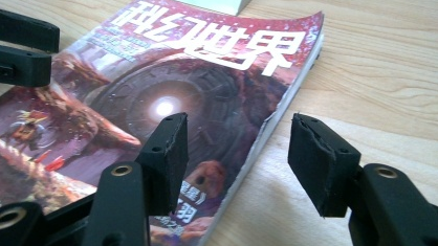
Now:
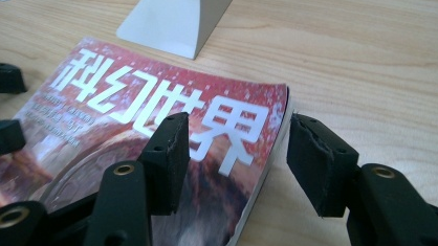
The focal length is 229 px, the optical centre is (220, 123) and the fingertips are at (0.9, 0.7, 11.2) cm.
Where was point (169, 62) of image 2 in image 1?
[216, 12]
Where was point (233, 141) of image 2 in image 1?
[274, 55]
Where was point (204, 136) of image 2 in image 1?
[249, 55]
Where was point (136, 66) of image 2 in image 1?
[188, 14]
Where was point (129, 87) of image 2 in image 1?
[181, 26]
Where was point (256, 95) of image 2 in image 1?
[294, 26]
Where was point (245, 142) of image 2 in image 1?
[285, 55]
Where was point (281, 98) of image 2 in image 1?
[316, 23]
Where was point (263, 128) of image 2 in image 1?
[300, 44]
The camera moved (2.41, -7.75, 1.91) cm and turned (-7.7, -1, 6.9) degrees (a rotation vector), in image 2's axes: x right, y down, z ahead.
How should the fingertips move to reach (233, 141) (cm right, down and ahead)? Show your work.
Same point in image 1: (274, 55)
Lens distortion: small
Without the rotation = (274, 55) rotated by (7.7, 1, -6.9) degrees = (270, 13)
Disparity in y = 13 - 141 = -128 px
Pixels from centre = 13 - 123 = -110 px
Depth = (focal length × move down - pixels from centre × move ahead) / disparity = (229 × (-7.75) - (-110) × 1.91) / (-128) = (-1774.75 - (-210.1)) / (-128) = -1564.65 / (-128) = 12.2 cm
Right of the camera = (x - centre x) × depth / focal length = (233 - 220) × 12.2 / 229 = 0.7 cm
Down from the camera = (y - centre y) × depth / focal length = (141 - 123) × 12.2 / 229 = 1.0 cm
Offset = (right, down, depth) - fingertips = (0.7, 1.0, 12.2) - (0.9, 0.7, 11.2) = (-0.2, 0.3, 1.0) cm
Is that point where the fingertips would close? maybe
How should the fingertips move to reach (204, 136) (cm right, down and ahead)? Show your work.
Same point in image 1: (249, 55)
Lens distortion: small
Without the rotation = (249, 55) rotated by (7.7, 1, -6.9) degrees = (244, 16)
Disparity in y = 16 - 136 = -120 px
Pixels from centre = 16 - 123 = -107 px
Depth = (focal length × move down - pixels from centre × move ahead) / disparity = (229 × (-7.75) - (-107) × 1.91) / (-120) = (-1774.75 - (-204.37)) / (-120) = -1570.38 / (-120) = 13.1 cm
Right of the camera = (x - centre x) × depth / focal length = (204 - 220) × 13.1 / 229 = -0.9 cm
Down from the camera = (y - centre y) × depth / focal length = (136 - 123) × 13.1 / 229 = 0.7 cm
Offset = (right, down, depth) - fingertips = (-0.9, 0.7, 13.1) - (0.9, 0.7, 11.2) = (-1.8, 0.0, 1.9) cm
Is that point where the fingertips would close? no
